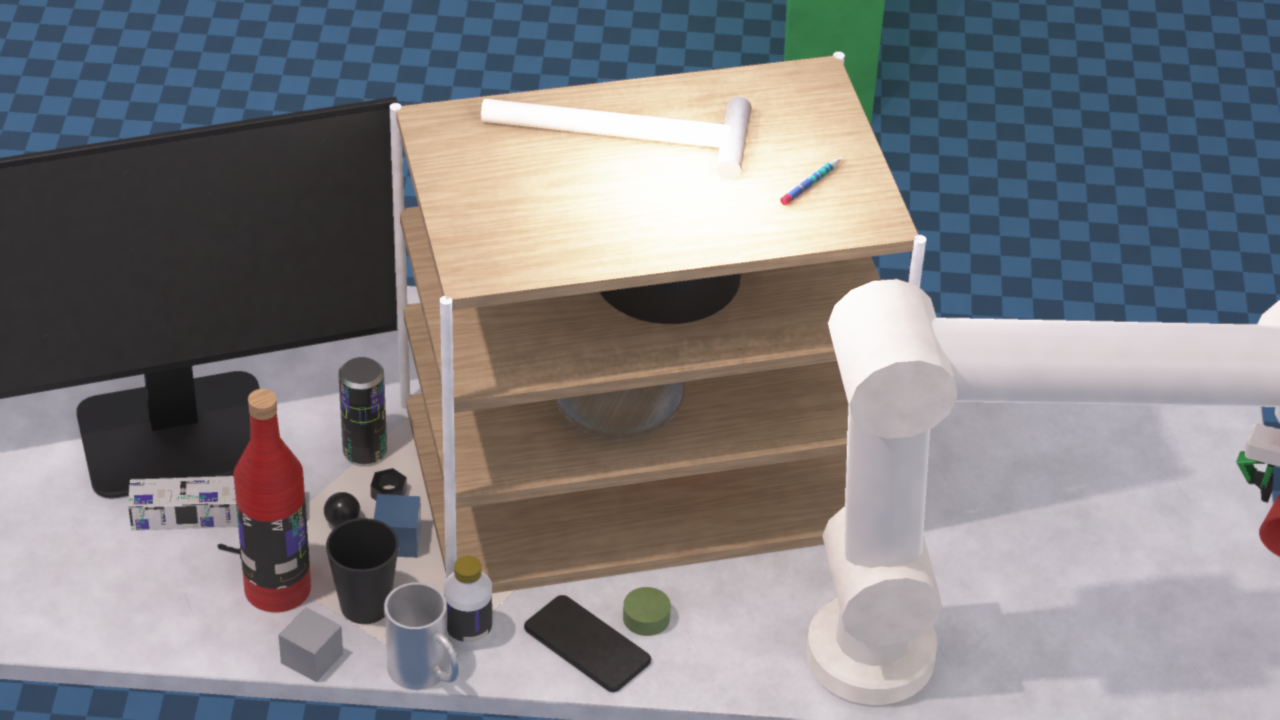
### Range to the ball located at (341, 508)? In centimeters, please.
The camera is 336 centimeters from the ball located at (341, 508).

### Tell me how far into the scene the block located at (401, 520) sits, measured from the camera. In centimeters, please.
Close to 333 centimeters.

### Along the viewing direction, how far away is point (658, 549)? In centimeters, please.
Its depth is about 336 centimeters.

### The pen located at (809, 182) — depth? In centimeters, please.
The pen located at (809, 182) sits about 313 centimeters away.

